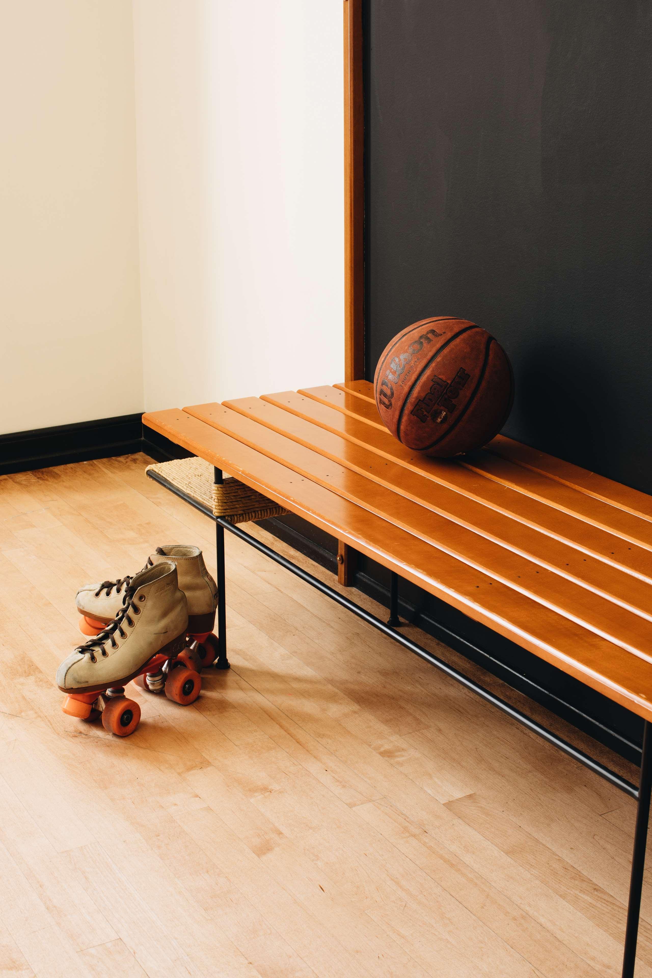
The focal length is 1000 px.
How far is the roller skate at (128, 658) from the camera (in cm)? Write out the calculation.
Opposite edges: (126, 577), (125, 736)
Real span ~ 32.1 cm
Span in the image = sqrt((126 - 125)**2 + (736 - 577)**2) = 159 px
Depth = focal length * real span / span in the image = 1000 * 32.1 / 159 = 201.9 cm
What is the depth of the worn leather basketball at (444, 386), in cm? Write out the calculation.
Opposite edges: (444, 316), (444, 457)
Real span ~ 25.4 cm
Span in the image = 457 - 316 = 141 px
Depth = focal length * real span / span in the image = 1000 * 25.4 / 141 = 180.1 cm
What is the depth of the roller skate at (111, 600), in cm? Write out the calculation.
Opposite edges: (75, 601), (218, 601)
Real span ~ 32.2 cm
Span in the image = 218 - 75 = 143 px
Depth = focal length * real span / span in the image = 1000 * 32.2 / 143 = 225.2 cm
